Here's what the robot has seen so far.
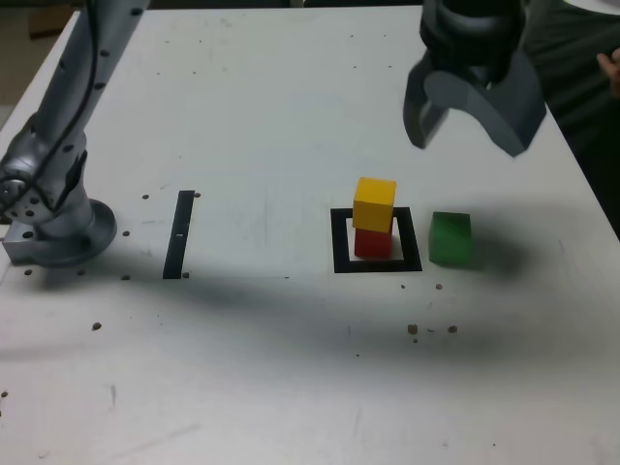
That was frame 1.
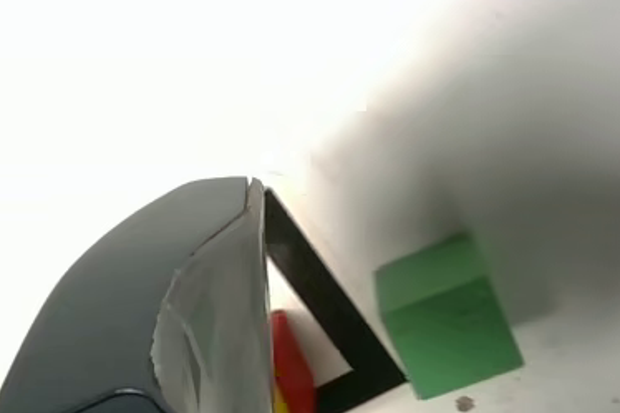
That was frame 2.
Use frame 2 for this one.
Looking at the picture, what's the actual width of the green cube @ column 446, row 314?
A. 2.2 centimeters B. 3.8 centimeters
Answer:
B
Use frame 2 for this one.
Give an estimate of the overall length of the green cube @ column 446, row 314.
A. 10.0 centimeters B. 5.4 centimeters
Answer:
B
